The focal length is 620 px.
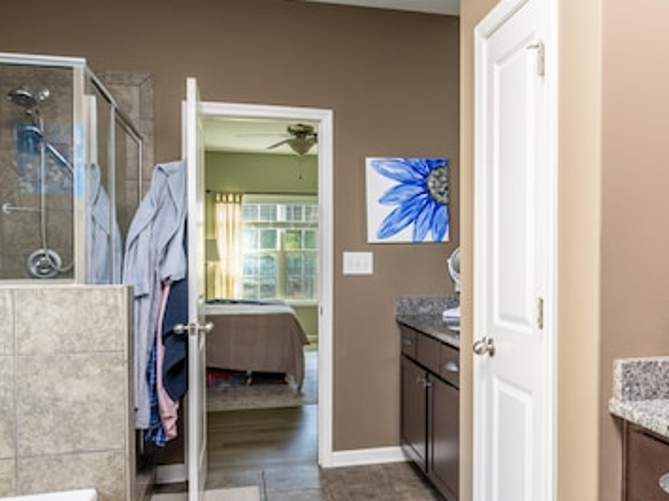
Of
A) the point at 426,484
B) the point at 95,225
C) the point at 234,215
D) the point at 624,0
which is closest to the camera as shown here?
the point at 624,0

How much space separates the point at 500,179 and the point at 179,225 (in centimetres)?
169

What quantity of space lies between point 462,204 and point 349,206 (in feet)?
4.60

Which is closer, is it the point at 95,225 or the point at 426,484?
the point at 95,225

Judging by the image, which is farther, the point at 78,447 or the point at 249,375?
the point at 249,375

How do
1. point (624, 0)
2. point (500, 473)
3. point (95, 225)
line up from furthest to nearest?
point (95, 225) → point (500, 473) → point (624, 0)

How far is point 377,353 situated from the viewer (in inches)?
146

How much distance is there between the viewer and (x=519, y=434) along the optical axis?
1.88 meters

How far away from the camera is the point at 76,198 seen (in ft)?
8.07

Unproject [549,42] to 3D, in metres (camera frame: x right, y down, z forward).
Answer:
(0.60, -0.58, 1.69)

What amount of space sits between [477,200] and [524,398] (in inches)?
29.3

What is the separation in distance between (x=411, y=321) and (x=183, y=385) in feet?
4.12

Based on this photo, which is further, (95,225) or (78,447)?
(95,225)

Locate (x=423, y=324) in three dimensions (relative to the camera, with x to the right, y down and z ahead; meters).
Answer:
(0.48, 0.40, 3.28)

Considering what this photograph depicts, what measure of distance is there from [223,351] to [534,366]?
417cm

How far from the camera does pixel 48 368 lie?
2223 millimetres

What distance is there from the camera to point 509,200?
199cm

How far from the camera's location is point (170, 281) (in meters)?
3.08

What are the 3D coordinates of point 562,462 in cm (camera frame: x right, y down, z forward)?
(63, 58, 162)

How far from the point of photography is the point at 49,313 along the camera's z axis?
2.23m

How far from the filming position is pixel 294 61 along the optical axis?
3726mm

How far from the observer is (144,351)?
3.04 m

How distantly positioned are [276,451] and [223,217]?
5029 millimetres
